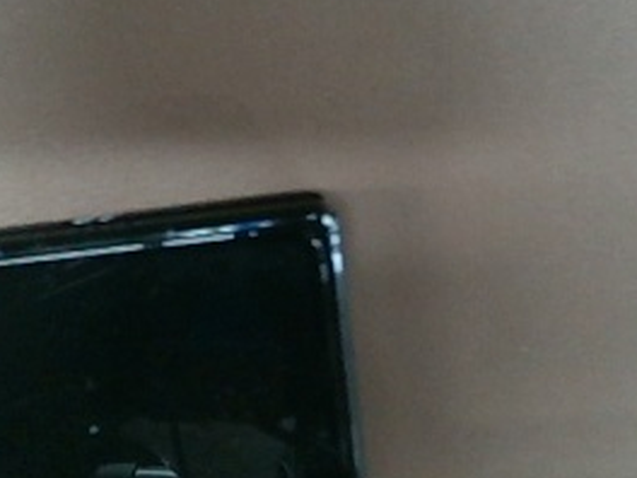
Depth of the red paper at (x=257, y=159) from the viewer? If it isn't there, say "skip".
skip
